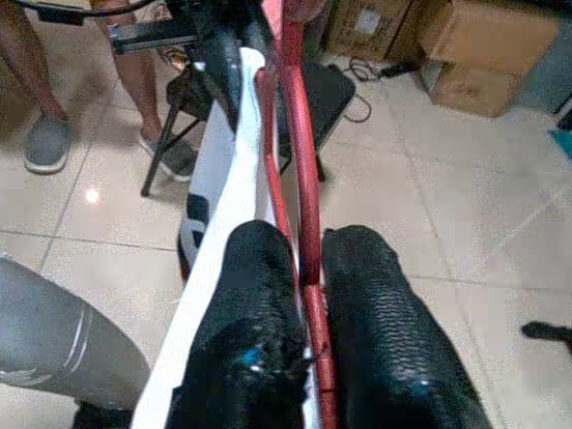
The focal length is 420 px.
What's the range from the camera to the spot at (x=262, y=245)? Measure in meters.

Its depth is about 0.079 meters.

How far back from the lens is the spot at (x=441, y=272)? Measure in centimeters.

118.2 centimeters, roughly.

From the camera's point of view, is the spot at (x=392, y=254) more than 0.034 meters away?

yes

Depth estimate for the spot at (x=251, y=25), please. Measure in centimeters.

It's 19.9 centimeters away.

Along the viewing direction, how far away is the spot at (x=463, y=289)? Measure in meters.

Looks like 1.160 meters.

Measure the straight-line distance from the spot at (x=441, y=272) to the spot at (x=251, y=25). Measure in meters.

Roughly 1.111 meters in a straight line.

